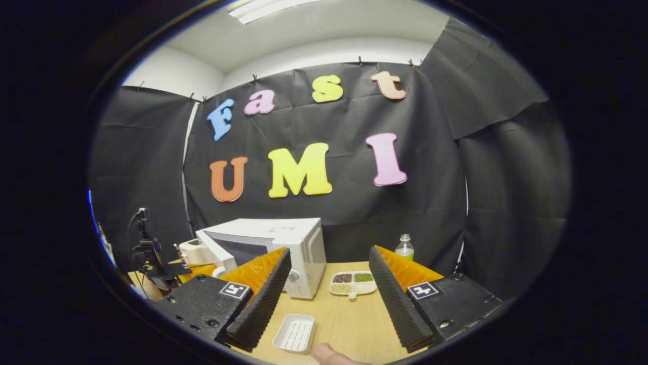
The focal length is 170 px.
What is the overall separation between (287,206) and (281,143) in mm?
406

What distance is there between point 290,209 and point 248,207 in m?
0.28

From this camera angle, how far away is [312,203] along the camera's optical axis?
82.3cm

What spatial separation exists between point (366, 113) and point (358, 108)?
6.2cm

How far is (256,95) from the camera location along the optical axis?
0.88 m

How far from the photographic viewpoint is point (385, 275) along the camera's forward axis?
9.4 centimetres

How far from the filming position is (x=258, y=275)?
0.09 metres

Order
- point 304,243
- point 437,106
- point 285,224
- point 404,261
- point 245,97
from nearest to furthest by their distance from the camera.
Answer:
1. point 404,261
2. point 304,243
3. point 285,224
4. point 437,106
5. point 245,97

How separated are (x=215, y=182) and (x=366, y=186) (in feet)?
3.11

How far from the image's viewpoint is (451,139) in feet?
2.25

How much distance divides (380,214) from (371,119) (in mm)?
573

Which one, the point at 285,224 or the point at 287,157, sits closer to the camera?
the point at 285,224

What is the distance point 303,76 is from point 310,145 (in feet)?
1.98

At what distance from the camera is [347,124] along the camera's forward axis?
822 millimetres

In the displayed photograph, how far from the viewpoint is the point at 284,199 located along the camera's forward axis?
2.786ft

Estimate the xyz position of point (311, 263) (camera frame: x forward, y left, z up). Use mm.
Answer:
(443, 45, -270)

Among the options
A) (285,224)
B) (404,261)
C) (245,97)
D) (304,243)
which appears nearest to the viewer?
(404,261)

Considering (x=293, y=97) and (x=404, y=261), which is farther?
(x=293, y=97)

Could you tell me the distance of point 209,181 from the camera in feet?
2.99

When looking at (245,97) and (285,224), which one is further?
(245,97)

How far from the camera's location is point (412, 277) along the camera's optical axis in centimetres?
8.1

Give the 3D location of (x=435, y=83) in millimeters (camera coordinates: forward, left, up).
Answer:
(673, -726, 776)

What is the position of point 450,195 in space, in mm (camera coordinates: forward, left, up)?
(673, -655, -58)
